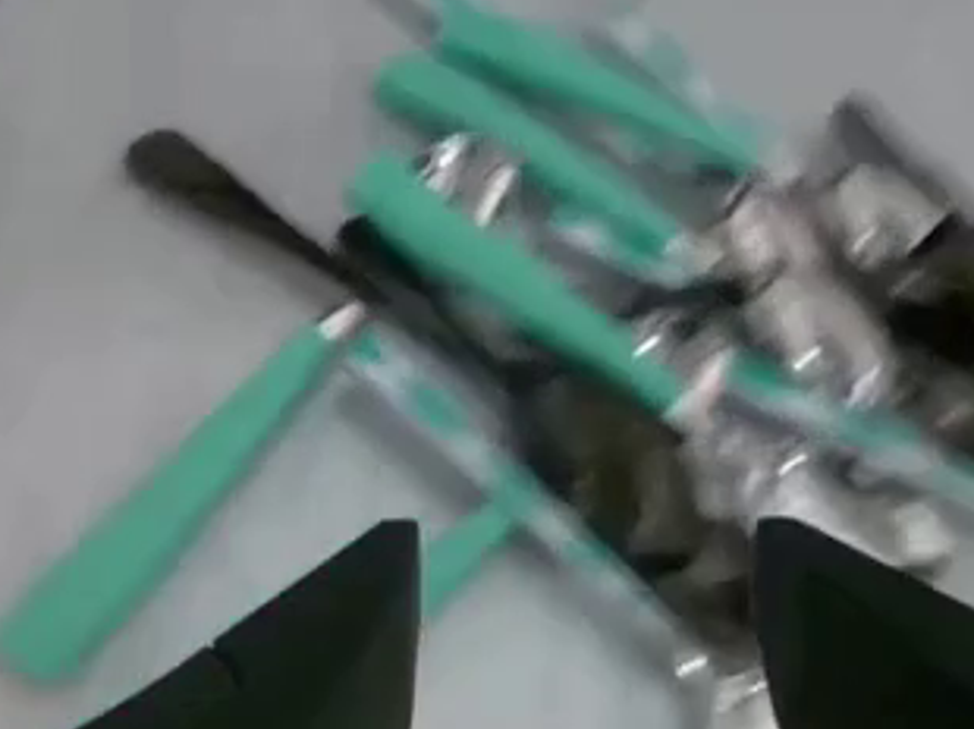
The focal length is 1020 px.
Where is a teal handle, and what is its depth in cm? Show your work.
Position in the image: (108, 576)
Endpoints: (14, 669), (336, 347)
Span in pixels = sqrt((336 - 14)**2 + (669 - 347)**2) = 455 px
Physical span ~ 11.0 cm
Depth = focal length * physical span / span in pixels = 1020 * 11.0 / 455 = 24.7 cm
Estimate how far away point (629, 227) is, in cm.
31.6
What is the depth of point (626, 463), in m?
0.271
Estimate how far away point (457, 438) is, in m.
0.261
